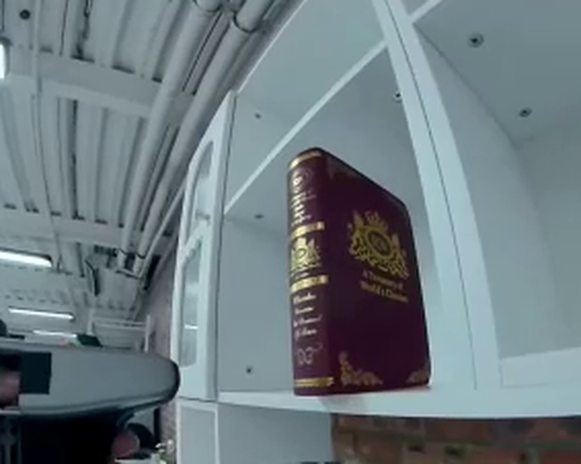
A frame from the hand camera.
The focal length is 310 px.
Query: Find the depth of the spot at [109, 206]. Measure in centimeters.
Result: 289.9 cm.
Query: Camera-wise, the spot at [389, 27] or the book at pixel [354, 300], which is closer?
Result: The book at pixel [354, 300].
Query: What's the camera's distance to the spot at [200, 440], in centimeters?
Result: 57.8 cm.
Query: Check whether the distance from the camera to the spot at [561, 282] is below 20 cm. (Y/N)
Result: N.
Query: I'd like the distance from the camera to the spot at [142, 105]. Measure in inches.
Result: 67.5 in.
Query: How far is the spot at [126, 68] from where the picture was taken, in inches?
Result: 67.7 in.
